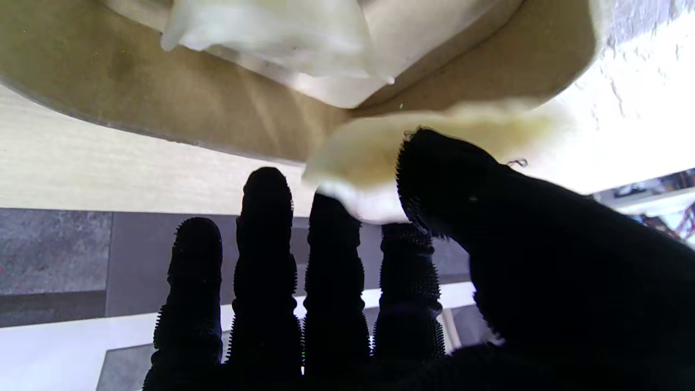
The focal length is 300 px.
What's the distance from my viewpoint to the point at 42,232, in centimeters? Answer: 25.2
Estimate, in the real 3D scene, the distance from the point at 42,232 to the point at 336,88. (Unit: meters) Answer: 0.284
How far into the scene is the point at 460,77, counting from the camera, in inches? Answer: 5.8
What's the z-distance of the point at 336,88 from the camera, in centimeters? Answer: 15.9
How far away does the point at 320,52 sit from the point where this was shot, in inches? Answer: 5.2
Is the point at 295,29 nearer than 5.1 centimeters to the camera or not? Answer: no
